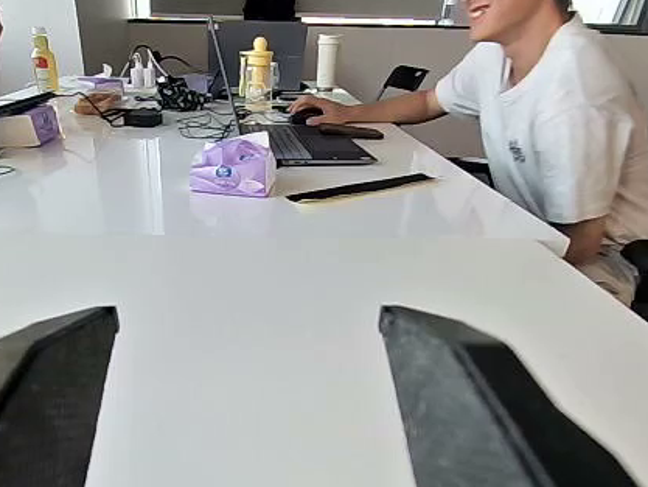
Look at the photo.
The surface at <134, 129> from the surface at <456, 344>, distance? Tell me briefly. distance from the surface at <134, 129> to the surface at <456, 344> is roughly 104.3 cm
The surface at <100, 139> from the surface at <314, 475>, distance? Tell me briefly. distance from the surface at <100, 139> to the surface at <314, 475> is roughly 85.9 cm
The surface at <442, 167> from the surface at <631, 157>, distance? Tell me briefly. distance from the surface at <442, 167> to the surface at <631, 157> is roughly 30.1 cm
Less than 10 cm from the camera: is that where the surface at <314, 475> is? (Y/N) N
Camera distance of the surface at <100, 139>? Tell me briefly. In camera coordinates, the surface at <100, 139> has a depth of 90.9 cm.
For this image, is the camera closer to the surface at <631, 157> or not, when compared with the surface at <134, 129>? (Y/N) Y
